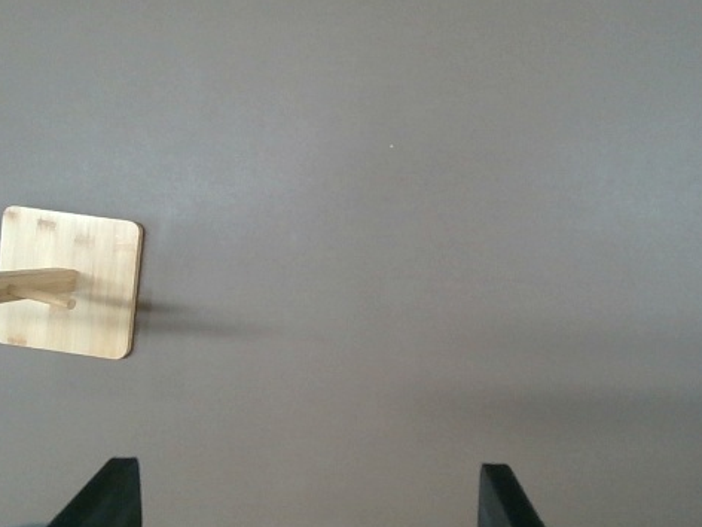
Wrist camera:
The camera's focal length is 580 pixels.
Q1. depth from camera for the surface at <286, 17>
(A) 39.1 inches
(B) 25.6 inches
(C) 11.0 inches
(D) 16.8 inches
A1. B

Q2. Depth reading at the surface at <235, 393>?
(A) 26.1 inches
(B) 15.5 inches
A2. A

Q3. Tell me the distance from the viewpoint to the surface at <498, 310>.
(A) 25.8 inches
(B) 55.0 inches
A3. A

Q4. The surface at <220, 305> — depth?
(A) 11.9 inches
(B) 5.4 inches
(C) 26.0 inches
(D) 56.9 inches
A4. C

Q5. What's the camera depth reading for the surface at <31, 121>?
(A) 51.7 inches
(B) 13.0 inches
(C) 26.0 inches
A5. C

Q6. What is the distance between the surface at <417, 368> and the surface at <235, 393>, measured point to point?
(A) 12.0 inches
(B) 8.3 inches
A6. B

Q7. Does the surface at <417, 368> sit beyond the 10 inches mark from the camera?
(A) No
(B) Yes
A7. B

